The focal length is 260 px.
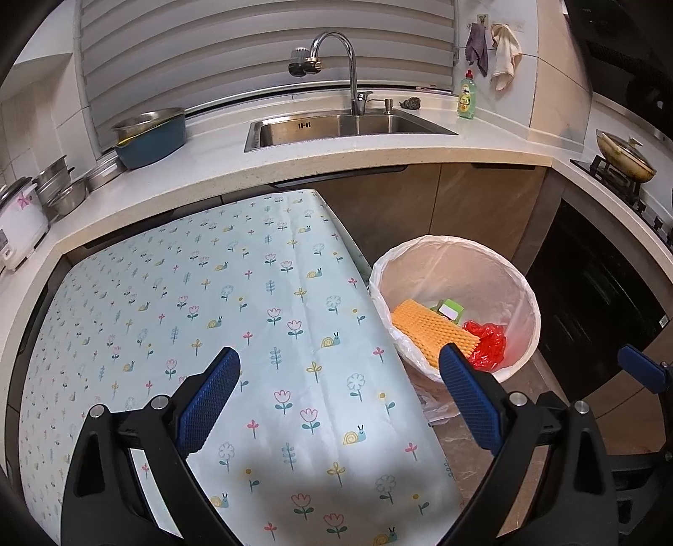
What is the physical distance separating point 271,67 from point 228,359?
41.69 inches

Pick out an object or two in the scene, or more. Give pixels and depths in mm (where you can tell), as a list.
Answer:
- rice cooker (18,218)
- steel sink (349,129): 859 mm
- blue bowl (152,137): 545 mm
- stove (608,176)
- soap bottle (466,99): 778 mm

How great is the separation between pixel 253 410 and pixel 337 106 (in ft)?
3.397

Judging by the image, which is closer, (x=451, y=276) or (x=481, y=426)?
(x=481, y=426)

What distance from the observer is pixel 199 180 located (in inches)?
16.71

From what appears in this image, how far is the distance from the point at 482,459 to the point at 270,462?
0.921 m

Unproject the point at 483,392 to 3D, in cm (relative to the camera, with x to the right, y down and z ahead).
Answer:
(5.1, 4.1, 7.2)

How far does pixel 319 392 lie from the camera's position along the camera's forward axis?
8.38 inches

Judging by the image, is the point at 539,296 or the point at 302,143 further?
the point at 539,296

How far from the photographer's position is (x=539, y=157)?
1.889 feet

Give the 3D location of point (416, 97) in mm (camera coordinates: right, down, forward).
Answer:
(331, -735, 865)

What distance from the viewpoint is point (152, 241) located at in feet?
1.350

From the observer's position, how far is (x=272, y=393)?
0.213 meters

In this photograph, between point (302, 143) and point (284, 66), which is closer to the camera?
point (302, 143)

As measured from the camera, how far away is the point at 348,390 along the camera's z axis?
0.701ft

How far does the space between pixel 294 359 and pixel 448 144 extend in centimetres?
56.6

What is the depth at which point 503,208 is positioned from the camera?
713 mm

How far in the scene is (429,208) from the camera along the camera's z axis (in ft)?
2.086
